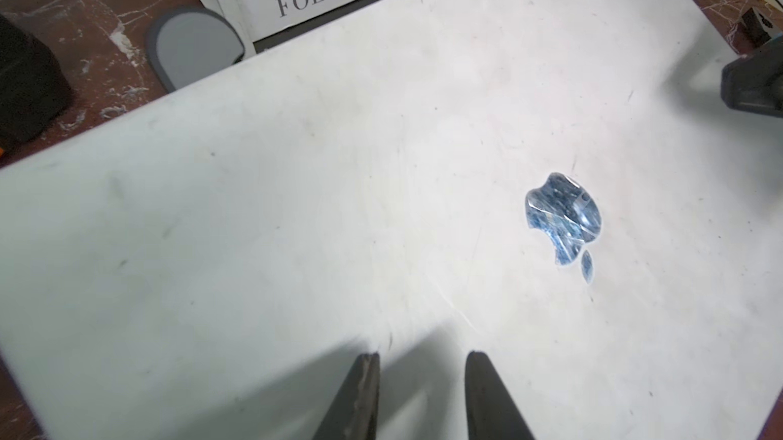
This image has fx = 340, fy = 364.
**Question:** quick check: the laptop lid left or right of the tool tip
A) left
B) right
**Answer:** A

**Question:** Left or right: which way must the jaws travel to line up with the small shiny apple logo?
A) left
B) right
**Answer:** B

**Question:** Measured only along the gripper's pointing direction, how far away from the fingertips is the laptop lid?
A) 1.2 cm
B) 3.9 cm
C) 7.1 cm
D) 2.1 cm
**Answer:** B

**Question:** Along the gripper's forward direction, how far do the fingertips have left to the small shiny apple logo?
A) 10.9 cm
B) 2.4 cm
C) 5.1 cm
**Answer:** C

